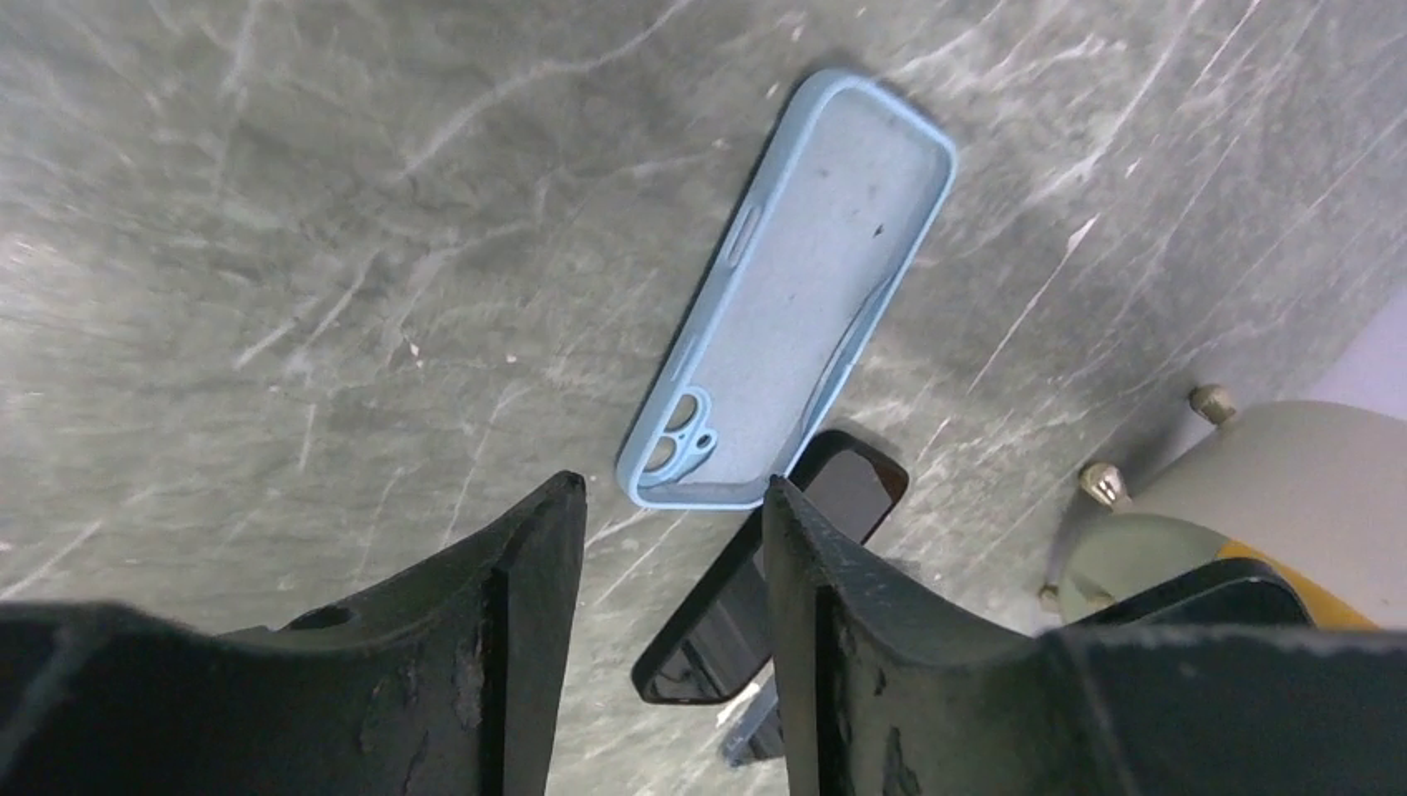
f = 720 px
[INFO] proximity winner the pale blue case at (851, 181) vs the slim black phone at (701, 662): The pale blue case
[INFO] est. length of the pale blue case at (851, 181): 16 cm
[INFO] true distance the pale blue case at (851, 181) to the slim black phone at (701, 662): 22 cm
